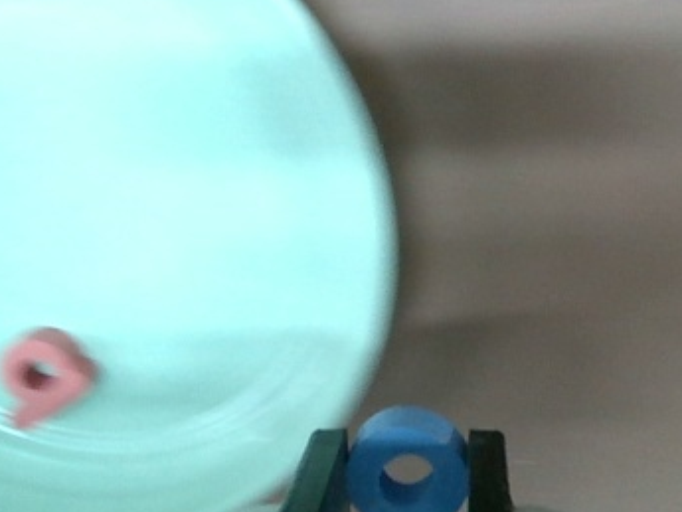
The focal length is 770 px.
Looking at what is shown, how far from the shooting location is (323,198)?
0.694 ft

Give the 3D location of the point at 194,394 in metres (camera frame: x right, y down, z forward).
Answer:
(-0.044, 0.042, 0.248)

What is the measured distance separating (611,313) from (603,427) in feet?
0.128

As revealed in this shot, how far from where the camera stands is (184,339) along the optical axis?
24.3 centimetres

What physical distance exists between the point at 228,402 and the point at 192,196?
0.211 feet

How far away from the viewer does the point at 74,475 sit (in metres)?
0.257

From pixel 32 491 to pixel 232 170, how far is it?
12.0cm

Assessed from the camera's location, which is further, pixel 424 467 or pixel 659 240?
pixel 659 240

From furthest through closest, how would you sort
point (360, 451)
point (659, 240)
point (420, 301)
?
point (420, 301) → point (659, 240) → point (360, 451)

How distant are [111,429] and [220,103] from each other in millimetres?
111

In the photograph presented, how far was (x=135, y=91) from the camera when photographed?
0.713 ft

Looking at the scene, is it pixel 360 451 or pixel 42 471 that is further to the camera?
pixel 42 471

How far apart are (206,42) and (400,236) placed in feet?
0.246

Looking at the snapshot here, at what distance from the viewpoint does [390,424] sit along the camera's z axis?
5.97 inches

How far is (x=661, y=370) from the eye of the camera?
22.1 cm

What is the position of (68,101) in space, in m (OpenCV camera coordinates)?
(-0.075, -0.043, 0.223)

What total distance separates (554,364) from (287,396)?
7.9cm

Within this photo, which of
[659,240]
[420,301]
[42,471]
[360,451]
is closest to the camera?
[360,451]

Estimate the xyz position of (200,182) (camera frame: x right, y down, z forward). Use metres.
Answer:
(-0.039, -0.021, 0.223)

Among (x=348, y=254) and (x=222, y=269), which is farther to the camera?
(x=222, y=269)

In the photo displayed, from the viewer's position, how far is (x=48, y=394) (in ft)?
0.828

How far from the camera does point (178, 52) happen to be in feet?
0.689

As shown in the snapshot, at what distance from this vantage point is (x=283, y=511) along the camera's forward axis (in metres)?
0.135
